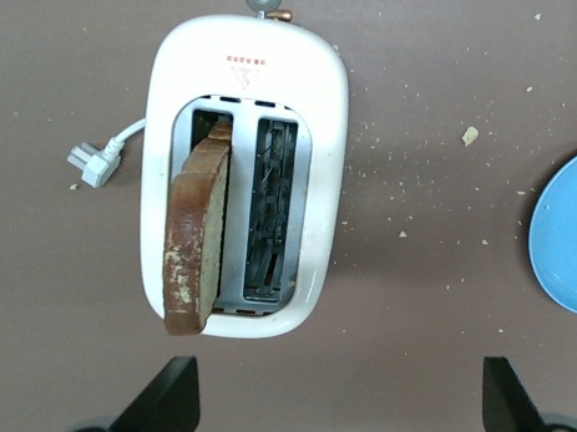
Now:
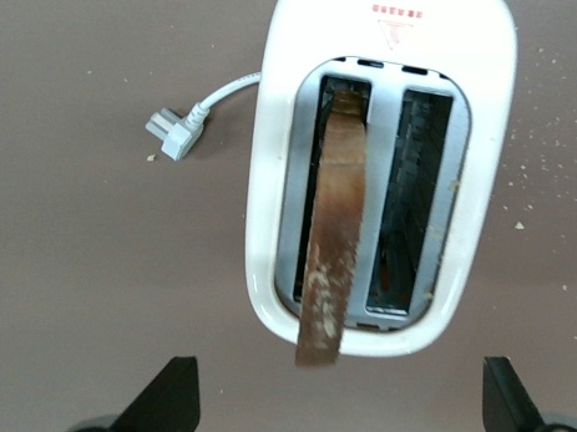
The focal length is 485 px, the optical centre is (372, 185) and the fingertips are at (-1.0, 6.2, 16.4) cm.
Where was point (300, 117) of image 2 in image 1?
[178, 142]
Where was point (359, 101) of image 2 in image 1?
[230, 129]
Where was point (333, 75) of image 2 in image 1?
[202, 109]
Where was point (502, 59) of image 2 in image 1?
[331, 92]
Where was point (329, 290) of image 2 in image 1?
[182, 265]
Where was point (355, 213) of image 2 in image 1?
[200, 207]
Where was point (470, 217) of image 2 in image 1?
[319, 217]
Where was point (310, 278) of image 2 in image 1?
[167, 256]
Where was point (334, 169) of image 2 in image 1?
[186, 177]
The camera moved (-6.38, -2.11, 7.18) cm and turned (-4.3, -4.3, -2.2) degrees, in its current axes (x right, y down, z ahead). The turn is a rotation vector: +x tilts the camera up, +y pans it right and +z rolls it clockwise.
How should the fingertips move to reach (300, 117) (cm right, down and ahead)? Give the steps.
In image 1: (178, 142)
Lens distortion: small
Without the rotation = (178, 142) rotated by (4.3, 4.3, 2.2) degrees = (220, 100)
Parallax in x = 220 - 300 = -80 px
Pixels from centre = 220 - 372 = -152 px
Depth = (focal length × move right - pixels from centre × move ahead) / parallax = (485 × (-6.38) - (-152) × 7.18) / (-80) = (-3094.3 - (-1091.36)) / (-80) = -2002.94 / (-80) = 25.0 cm
Right of the camera = (x - centre x) × depth / focal length = (300 - 372) × 25.0 / 485 = -3.7 cm
Down from the camera = (y - centre y) × depth / focal length = (117 - 185) × 25.0 / 485 = -3.5 cm
From the fingertips = (right, down, depth) - fingertips = (-3.7, -3.5, 25.0) - (-1.0, 6.2, 16.4) = (-2.7, -9.7, 8.6) cm
Would closing now pinch that exact spot? no
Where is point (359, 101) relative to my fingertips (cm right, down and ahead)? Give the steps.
In image 1: (230, 129)
Lens distortion: small
Without the rotation = (230, 129) rotated by (4.3, 4.3, 2.2) degrees = (270, 88)
Parallax in x = 270 - 359 = -89 px
Pixels from centre = 270 - 372 = -102 px
Depth = (focal length × move right - pixels from centre × move ahead) / parallax = (485 × (-6.38) - (-102) × 7.18) / (-89) = (-3094.3 - (-732.36)) / (-89) = -2361.94 / (-89) = 26.5 cm
Right of the camera = (x - centre x) × depth / focal length = (359 - 372) × 26.5 / 485 = -0.7 cm
Down from the camera = (y - centre y) × depth / focal length = (101 - 185) × 26.5 / 485 = -4.6 cm
From the fingertips = (right, down, depth) - fingertips = (-0.7, -4.6, 26.5) - (-1.0, 6.2, 16.4) = (0.3, -10.8, 10.1) cm
Would closing now pinch that exact spot? no
